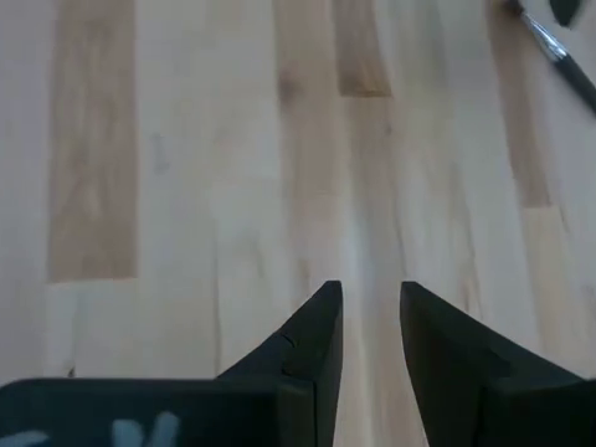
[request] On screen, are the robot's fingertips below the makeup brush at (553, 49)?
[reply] Yes
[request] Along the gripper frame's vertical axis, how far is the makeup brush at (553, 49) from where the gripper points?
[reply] Up: 3.0 inches
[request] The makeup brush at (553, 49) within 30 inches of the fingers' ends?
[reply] Yes
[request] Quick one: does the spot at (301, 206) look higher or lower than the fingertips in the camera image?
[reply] Higher
